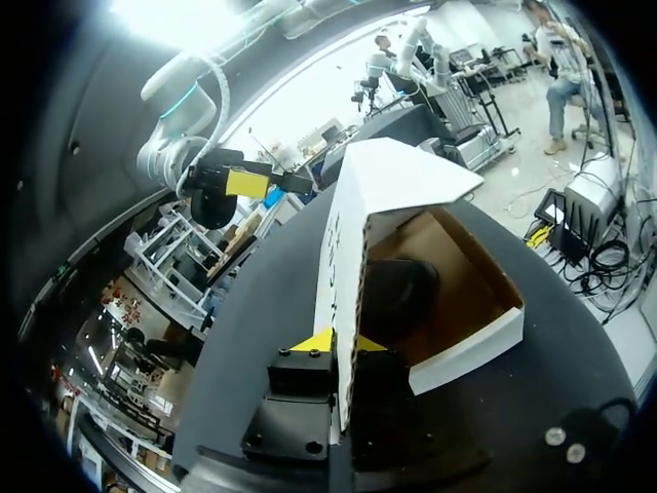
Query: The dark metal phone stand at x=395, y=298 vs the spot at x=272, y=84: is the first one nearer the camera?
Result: Yep.
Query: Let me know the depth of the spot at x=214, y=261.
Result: 313.9 cm.
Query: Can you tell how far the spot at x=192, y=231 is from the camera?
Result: 299.4 cm.
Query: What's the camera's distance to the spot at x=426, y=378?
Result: 9.7 cm.
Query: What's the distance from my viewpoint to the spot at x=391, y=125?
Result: 98.4 cm.
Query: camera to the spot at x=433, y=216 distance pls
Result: 24.7 cm.
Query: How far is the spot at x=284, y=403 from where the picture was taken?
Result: 6.0 cm.
